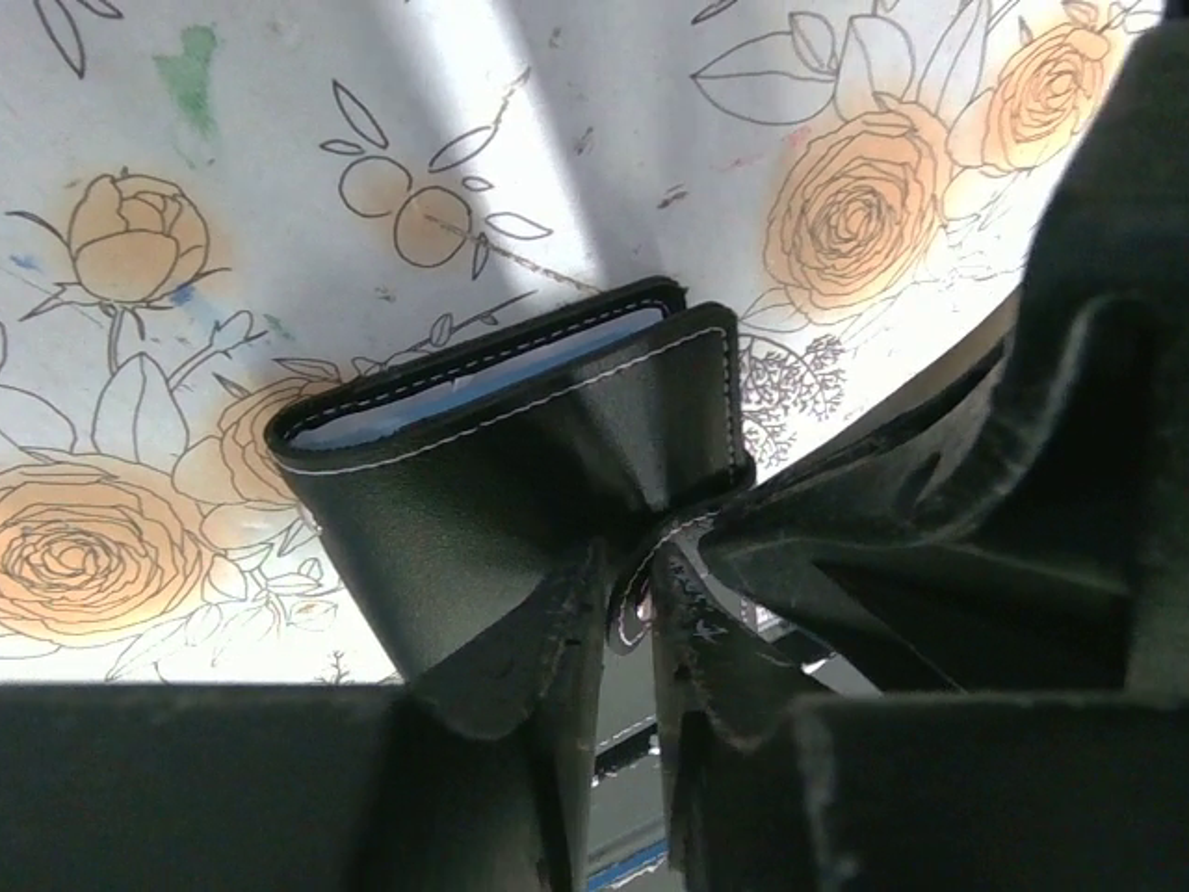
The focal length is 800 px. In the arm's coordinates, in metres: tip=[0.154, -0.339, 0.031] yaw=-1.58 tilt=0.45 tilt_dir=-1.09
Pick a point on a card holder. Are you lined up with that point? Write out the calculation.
Card holder: at (548, 437)
Going straight down, the gripper lands at: (619, 543)
Offset right in the picture ≈ -0.012 m
Offset up in the picture ≈ 0.028 m
Picture right, in the arm's axes = (cos(yaw), sin(yaw)) = (cos(-1.58), sin(-1.58)) = (-0.009, -1.000)
Picture up, in the arm's axes = (-sin(yaw), cos(yaw)) = (1.000, -0.009)
Move = offset right × picture right + offset up × picture up = -0.012 × (-0.009, -1.000) + 0.028 × (1.000, -0.009) = (0.028, 0.012) m
New position = tip + move = (0.154, -0.339) + (0.028, 0.012) = (0.182, -0.327) m
Distance to move = √(0.028² + 0.012²) = 0.030 m
Lined up (within 0.02 m)? 0.030 ≥ 0.02, so no
